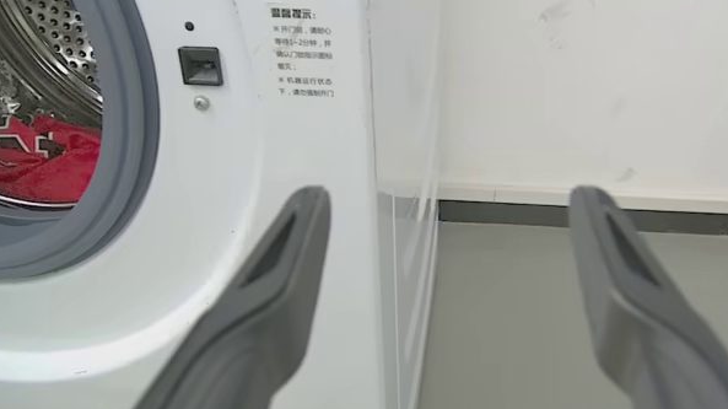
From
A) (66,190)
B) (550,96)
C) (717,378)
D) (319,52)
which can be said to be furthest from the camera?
(550,96)

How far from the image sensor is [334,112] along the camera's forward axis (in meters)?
0.328

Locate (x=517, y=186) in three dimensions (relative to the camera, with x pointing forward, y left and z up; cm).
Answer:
(99.8, -25.7, 3.3)

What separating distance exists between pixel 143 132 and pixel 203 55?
2.65 inches

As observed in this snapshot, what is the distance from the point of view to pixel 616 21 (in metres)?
0.828

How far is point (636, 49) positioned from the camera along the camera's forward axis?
0.842m

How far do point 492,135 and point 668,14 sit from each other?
0.317 m

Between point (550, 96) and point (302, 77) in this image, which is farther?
point (550, 96)

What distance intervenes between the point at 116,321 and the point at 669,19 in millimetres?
785

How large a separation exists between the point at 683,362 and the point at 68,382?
0.506m

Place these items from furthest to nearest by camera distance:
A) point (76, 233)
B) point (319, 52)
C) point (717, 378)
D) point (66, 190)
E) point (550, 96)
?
point (550, 96), point (66, 190), point (76, 233), point (319, 52), point (717, 378)

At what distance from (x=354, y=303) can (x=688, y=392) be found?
33.3 centimetres

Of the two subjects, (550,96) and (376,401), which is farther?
(550,96)

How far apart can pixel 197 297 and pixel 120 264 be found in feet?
0.200

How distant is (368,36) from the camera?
30.6 centimetres

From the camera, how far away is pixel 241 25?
331mm

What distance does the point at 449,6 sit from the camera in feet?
2.861

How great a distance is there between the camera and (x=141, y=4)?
33.9cm

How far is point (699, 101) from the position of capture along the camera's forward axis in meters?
0.859

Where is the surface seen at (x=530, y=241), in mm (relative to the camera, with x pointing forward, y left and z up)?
(996, -279, -60)

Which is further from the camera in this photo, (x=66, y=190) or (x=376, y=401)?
(x=66, y=190)

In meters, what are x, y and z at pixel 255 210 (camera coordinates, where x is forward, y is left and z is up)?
(0.372, 0.063, -0.003)

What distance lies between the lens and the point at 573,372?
0.752 m
